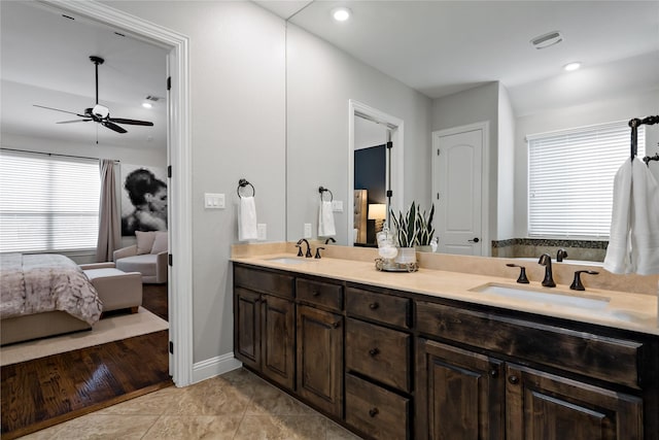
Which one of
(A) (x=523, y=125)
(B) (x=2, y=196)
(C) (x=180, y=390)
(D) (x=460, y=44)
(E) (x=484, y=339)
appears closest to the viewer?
(E) (x=484, y=339)

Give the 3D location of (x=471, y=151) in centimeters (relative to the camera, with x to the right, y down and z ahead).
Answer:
(70, -34, 164)

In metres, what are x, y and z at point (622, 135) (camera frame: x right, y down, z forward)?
(1.08, -0.31, 1.22)

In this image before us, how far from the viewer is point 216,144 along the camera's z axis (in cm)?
234

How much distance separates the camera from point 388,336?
4.65ft

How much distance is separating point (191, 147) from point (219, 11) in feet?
3.36

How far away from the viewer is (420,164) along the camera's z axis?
1.85 m

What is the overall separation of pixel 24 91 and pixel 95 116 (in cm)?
129

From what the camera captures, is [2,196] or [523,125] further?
[2,196]

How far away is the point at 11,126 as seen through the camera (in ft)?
17.0

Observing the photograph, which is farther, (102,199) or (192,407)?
(102,199)

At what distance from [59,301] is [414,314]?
3285 millimetres

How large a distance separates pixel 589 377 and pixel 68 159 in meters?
7.64

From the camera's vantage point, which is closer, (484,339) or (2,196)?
(484,339)

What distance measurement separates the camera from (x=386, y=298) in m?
1.43

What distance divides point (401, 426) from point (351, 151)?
175 cm

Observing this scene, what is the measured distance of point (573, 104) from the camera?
1.35 metres

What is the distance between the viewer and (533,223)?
1422mm

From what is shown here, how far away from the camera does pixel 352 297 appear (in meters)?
1.57

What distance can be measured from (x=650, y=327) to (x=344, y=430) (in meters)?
1.41

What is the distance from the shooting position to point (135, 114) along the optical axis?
514cm

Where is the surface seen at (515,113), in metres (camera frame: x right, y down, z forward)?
(0.83, -0.47, 1.47)

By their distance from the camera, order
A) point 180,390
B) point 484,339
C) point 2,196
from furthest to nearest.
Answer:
point 2,196
point 180,390
point 484,339
